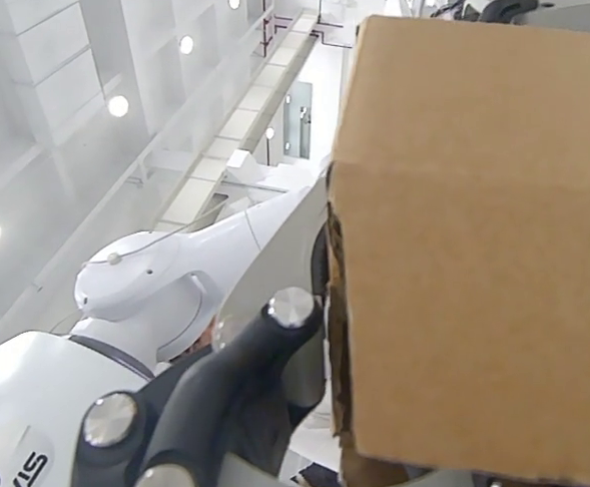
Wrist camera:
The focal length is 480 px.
Looking at the spot at (437, 197) and the spot at (31, 417), the camera sits closer to the spot at (437, 197).
The spot at (111, 109) lies at roughly 5.113 meters from the camera.
Of the carton at (570, 287) and the spot at (78, 27), the one farther from the camera is the spot at (78, 27).
From the viewpoint of this photo, the spot at (336, 19) is 5.881 meters away.
Weighing the spot at (100, 382) against the spot at (573, 88) for camera distance, the nearer is the spot at (573, 88).
